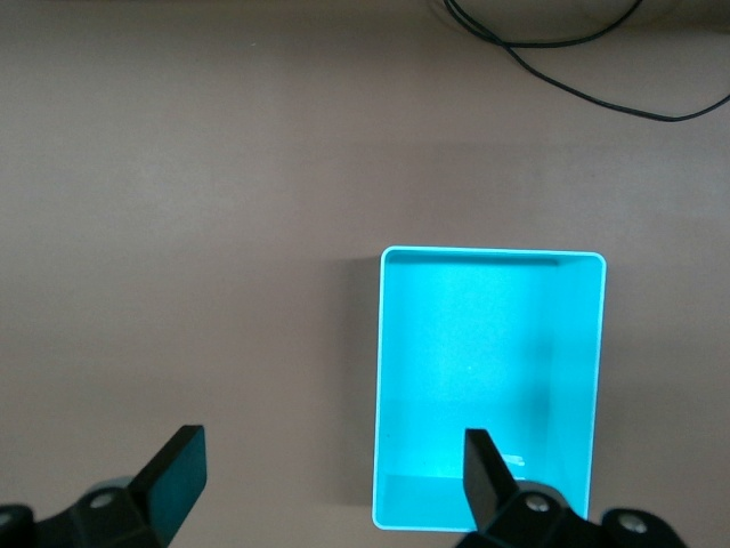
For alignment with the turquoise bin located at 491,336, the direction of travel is right.
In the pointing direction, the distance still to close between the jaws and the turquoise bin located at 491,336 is four hundred seven millimetres.
